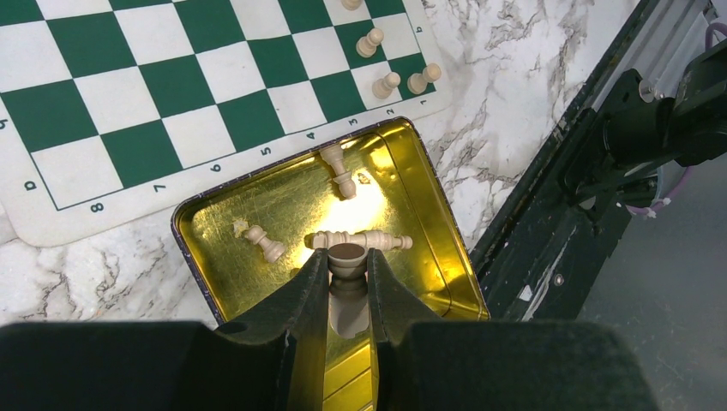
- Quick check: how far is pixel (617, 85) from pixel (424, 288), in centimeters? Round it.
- approximately 36 centimeters
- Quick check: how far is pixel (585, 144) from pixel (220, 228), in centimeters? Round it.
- approximately 38 centimeters
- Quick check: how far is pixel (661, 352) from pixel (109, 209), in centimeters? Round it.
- approximately 59 centimeters
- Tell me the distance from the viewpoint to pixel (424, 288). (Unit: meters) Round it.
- approximately 0.32 meters
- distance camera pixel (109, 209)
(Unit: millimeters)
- approximately 231 millimeters
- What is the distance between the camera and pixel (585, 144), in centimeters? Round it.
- approximately 41 centimeters
